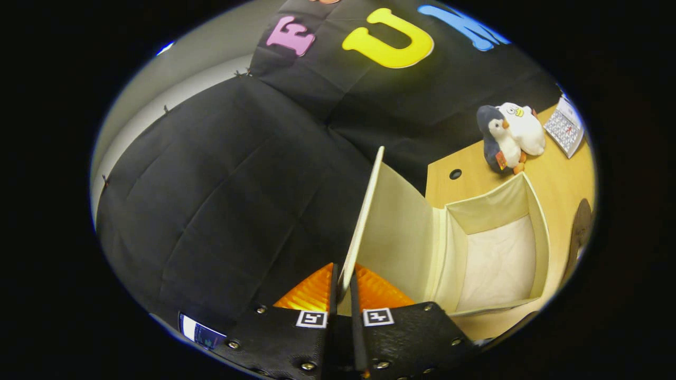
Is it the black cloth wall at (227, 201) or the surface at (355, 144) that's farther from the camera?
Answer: The surface at (355, 144)
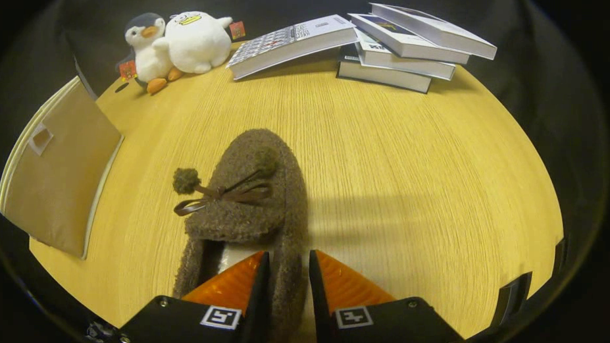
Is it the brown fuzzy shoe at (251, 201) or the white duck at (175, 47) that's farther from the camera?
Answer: The white duck
